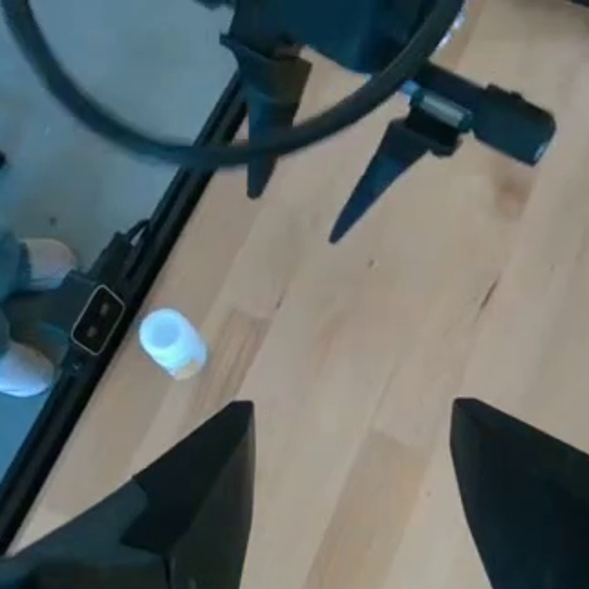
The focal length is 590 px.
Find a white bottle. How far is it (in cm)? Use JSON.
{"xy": [171, 341], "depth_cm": 37.8}
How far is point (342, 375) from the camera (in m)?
0.424
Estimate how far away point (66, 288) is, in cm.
39.8
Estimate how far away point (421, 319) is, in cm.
43.2
